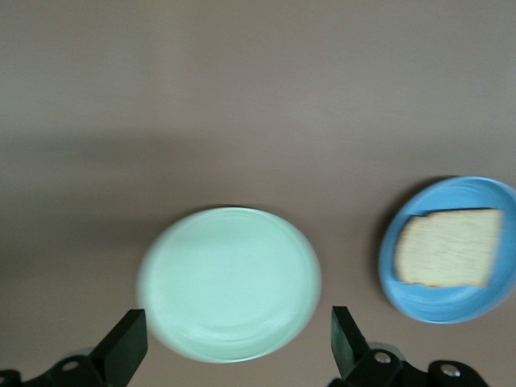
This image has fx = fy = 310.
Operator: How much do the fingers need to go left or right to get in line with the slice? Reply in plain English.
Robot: The side-to-side move that centers the gripper on the slice is 248 mm right.
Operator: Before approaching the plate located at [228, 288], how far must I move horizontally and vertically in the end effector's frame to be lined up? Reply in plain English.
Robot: To line the gripper up with the plate located at [228, 288] in its own frame, it should move 29 mm left and 69 mm down.
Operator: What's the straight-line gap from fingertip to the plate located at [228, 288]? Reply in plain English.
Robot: The gap between the jaw tips and the plate located at [228, 288] is about 226 mm.
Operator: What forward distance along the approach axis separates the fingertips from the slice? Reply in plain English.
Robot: Only counting the approach direction, the slice is forward of the fingertip plane by 231 mm.
